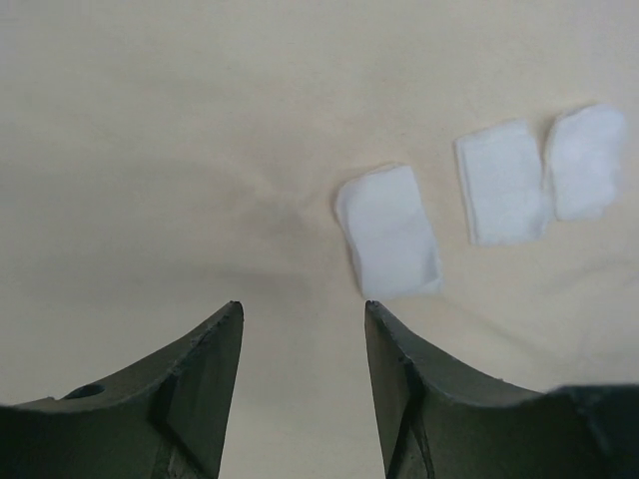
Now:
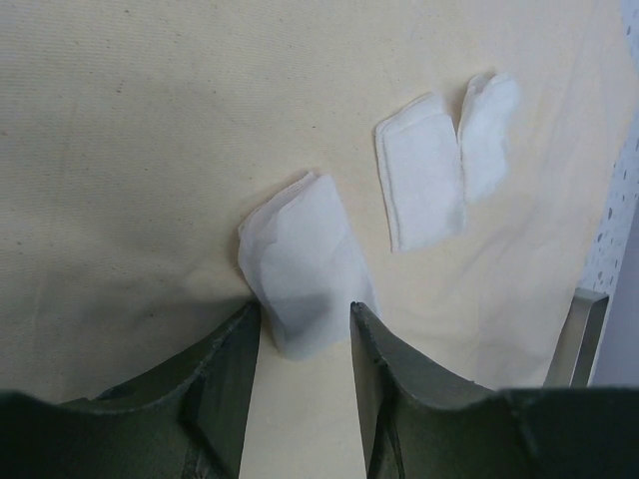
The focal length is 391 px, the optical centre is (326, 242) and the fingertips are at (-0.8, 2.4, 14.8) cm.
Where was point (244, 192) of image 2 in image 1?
[343, 165]
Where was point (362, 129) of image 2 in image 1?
[444, 139]
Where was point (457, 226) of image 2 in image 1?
[538, 232]
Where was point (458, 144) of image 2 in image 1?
[544, 163]
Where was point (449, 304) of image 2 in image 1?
[538, 315]
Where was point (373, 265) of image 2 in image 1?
[446, 249]
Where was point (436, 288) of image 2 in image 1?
[520, 292]
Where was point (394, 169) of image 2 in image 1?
[472, 174]
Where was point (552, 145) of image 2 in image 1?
out of view
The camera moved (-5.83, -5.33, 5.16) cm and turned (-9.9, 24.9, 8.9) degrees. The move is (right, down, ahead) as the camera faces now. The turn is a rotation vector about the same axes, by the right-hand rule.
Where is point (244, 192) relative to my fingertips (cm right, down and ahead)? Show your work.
In image 1: (343, 165)
Lens distortion: small
Without the rotation = (343, 165) rotated by (9.9, -24.9, -8.9) degrees = (140, 93)
Disparity in x = 140 - 244 = -104 px
Pixels from centre = 140 - 326 = -186 px
Depth = (focal length * move right - pixels from centre * move ahead) / disparity = (391 * (-5.83) - (-186) * 5.16) / (-104) = (-2279.53 - (-959.76)) / (-104) = -1319.77 / (-104) = 12.7 cm
Right of the camera = (x - centre x) * depth / focal length = (244 - 326) * 12.7 / 391 = -2.7 cm
Down from the camera = (y - centre y) * depth / focal length = (192 - 242) * 12.7 / 391 = -1.6 cm
Offset = (right, down, depth) - fingertips = (-2.7, -1.6, 12.7) - (-0.8, 2.4, 14.8) = (-1.9, -4.0, -2.1) cm
If I closed now, would that point be between the fingertips? no
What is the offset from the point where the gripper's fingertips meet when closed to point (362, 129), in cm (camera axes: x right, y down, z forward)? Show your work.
In image 1: (444, 139)
Lens distortion: small
Without the rotation = (444, 139) rotated by (9.9, -24.9, -8.9) degrees = (249, 61)
Disparity in x = 249 - 362 = -113 px
Pixels from centre = 249 - 326 = -77 px
Depth = (focal length * move right - pixels from centre * move ahead) / disparity = (391 * (-5.83) - (-77) * 5.16) / (-113) = (-2279.53 - (-397.32)) / (-113) = -1882.21 / (-113) = 16.7 cm
Right of the camera = (x - centre x) * depth / focal length = (362 - 326) * 16.7 / 391 = 1.5 cm
Down from the camera = (y - centre y) * depth / focal length = (129 - 242) * 16.7 / 391 = -4.8 cm
Offset = (right, down, depth) - fingertips = (1.5, -4.8, 16.7) - (-0.8, 2.4, 14.8) = (2.3, -7.2, 1.9) cm
If I closed now, would that point be between the fingertips? no
